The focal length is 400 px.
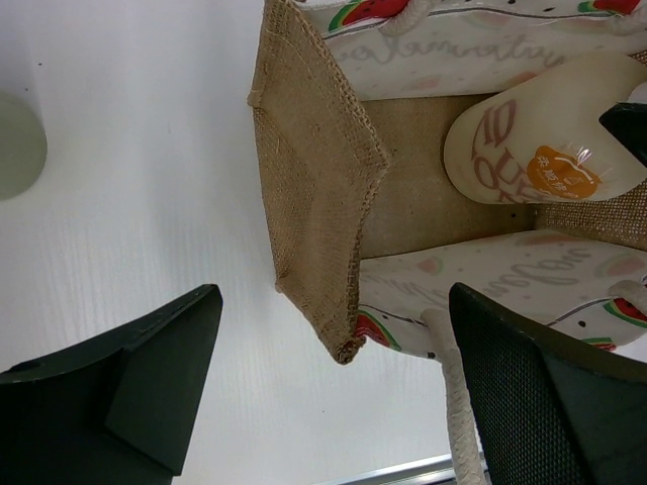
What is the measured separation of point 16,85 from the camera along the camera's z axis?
0.24 meters

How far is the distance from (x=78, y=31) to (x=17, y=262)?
150 millimetres

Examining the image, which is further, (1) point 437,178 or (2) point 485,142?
(1) point 437,178

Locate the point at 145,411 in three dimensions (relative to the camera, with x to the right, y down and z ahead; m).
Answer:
(-0.044, 0.040, 0.094)

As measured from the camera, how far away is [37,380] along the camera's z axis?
62 millimetres

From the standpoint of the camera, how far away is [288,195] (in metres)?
0.24

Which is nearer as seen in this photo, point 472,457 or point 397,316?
point 472,457

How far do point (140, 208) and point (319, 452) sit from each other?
0.22 m

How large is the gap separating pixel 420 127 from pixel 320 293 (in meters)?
0.18

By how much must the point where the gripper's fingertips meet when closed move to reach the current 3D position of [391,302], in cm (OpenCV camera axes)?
(2.9, 0.9, 3.6)

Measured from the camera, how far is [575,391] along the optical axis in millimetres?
69

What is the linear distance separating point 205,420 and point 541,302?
0.766 ft

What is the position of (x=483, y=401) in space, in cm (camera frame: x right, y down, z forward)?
(4.5, 4.6, 11.4)

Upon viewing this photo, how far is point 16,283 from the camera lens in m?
0.25

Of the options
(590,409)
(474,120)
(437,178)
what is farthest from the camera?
(437,178)

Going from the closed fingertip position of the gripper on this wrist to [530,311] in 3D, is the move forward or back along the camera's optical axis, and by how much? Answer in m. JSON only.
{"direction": "forward", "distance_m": 0.063}

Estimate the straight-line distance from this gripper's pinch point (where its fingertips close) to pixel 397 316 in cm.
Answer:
3.7

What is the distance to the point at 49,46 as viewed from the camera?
9.51 inches

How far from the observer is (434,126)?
29.7 cm

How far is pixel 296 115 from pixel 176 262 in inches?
5.41

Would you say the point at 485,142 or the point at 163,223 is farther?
the point at 163,223

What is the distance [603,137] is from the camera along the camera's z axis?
0.18m

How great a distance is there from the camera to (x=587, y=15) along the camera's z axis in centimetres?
16.7

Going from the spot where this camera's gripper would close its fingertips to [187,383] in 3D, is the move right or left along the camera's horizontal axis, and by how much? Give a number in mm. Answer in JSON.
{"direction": "left", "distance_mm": 44}

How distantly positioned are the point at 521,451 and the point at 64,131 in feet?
0.95

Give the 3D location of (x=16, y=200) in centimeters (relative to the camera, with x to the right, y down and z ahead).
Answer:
(-19.5, -2.7, 24.4)

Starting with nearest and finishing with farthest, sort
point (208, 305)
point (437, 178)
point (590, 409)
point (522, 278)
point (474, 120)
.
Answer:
1. point (590, 409)
2. point (208, 305)
3. point (522, 278)
4. point (474, 120)
5. point (437, 178)
